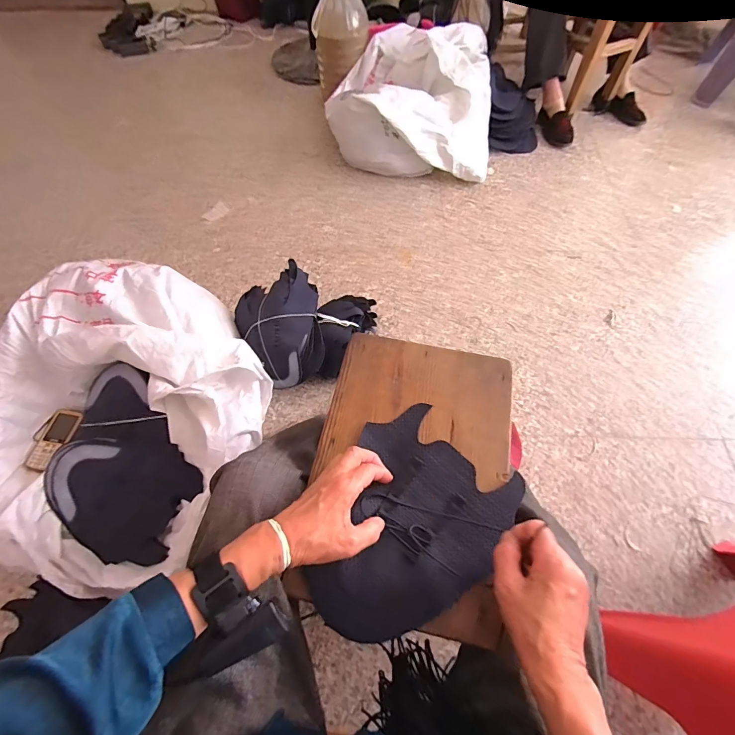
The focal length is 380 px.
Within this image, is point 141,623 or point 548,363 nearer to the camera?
point 141,623

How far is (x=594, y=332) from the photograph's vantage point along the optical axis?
3.349 ft

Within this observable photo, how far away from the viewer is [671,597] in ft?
2.388

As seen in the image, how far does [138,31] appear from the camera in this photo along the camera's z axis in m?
1.647

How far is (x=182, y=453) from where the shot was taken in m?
0.705

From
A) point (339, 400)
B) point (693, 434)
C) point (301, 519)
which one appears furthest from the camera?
point (693, 434)

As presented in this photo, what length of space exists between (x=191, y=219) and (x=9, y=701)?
4.022ft

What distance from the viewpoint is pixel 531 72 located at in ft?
4.615

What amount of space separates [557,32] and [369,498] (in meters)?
1.684

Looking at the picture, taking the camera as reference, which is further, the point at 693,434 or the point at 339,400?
the point at 693,434

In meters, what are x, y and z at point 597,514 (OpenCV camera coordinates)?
(0.491, 0.315, 0.801)

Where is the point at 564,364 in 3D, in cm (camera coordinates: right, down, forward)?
(51.3, -0.7, 97.6)

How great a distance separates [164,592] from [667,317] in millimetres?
1282

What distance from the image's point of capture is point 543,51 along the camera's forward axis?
134.0 centimetres

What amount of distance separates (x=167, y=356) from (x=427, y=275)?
2.437 ft

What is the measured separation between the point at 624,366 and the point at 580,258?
0.372 m

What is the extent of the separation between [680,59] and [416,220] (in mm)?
1678

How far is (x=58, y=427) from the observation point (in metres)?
0.746

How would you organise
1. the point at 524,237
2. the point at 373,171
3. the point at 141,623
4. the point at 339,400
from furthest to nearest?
the point at 373,171 → the point at 524,237 → the point at 339,400 → the point at 141,623

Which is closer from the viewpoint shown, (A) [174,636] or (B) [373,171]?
(A) [174,636]

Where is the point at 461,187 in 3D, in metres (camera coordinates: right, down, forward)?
(0.326, -0.624, 1.303)

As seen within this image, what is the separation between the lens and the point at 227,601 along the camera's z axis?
0.299 meters

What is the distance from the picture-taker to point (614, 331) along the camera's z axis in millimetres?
1022
